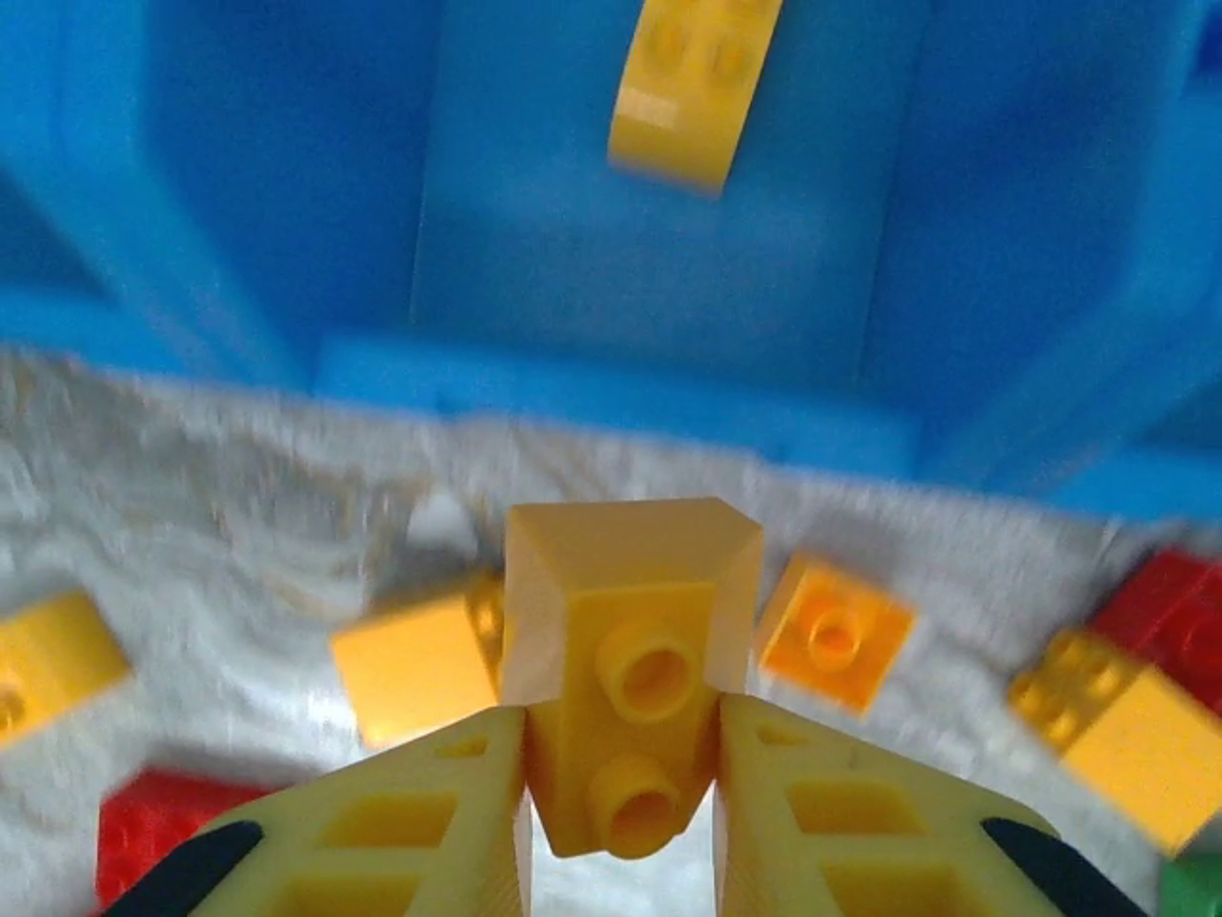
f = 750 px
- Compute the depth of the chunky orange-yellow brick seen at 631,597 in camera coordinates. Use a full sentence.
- The chunky orange-yellow brick seen at 631,597 sits 8 centimetres from the camera.
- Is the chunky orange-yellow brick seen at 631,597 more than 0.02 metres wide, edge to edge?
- Yep
